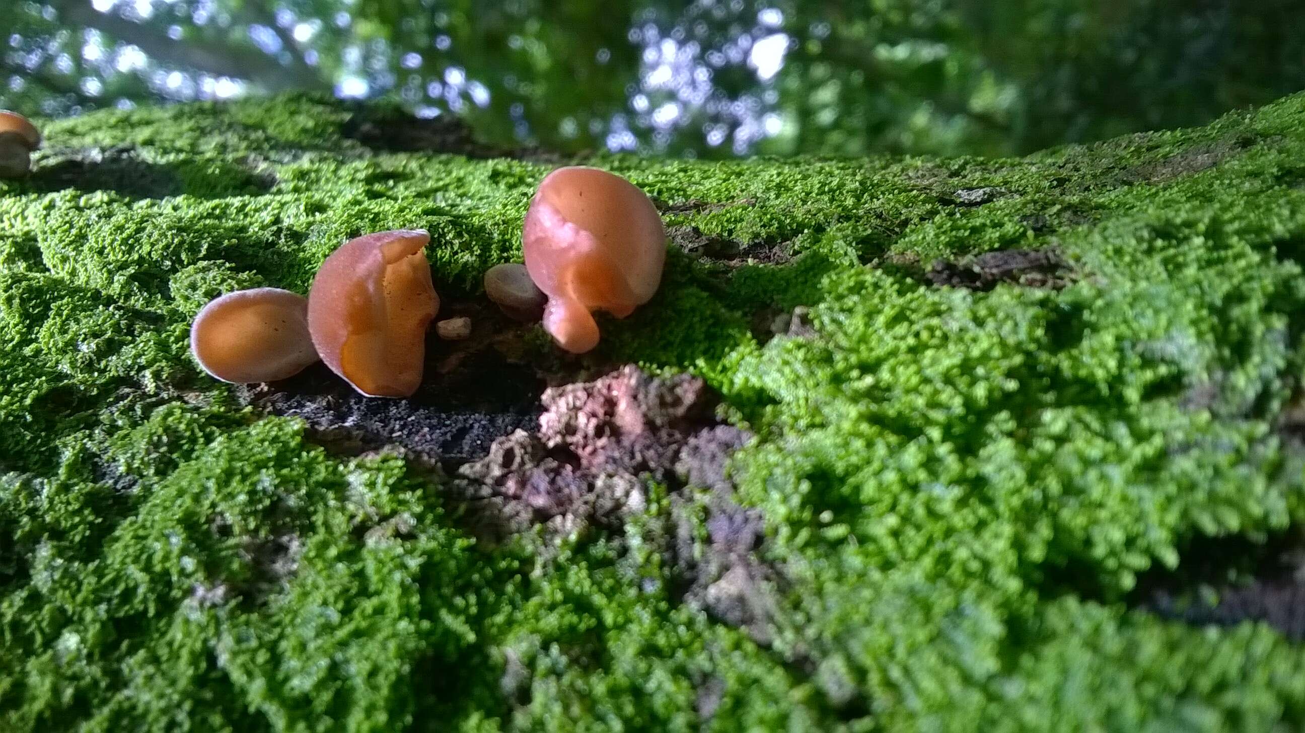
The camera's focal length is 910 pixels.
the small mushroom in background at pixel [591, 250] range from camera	14cm
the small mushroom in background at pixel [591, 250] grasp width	2cm
